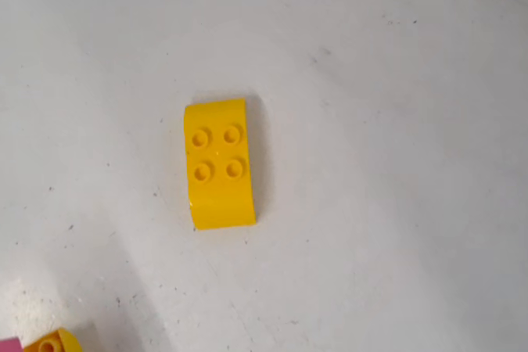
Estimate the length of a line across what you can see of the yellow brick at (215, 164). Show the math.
True span ≈ 3.2 cm
Edge pixels: (187, 167), (250, 161)
Span in pixels = sqrt((250 - 187)^2 + (167 - 161)^2) = 63 px
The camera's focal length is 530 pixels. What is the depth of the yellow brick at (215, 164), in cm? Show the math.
Distance = focal length * true span / span in pixels = 530 * 3.2 / 63 = 26.9 cm
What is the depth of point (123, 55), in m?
0.30
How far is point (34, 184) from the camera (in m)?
0.30
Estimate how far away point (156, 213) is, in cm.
28.2
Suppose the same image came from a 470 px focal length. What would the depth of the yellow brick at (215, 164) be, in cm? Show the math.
Distance = focal length * true span / span in pixels = 470 * 3.2 / 63 = 23.9 cm
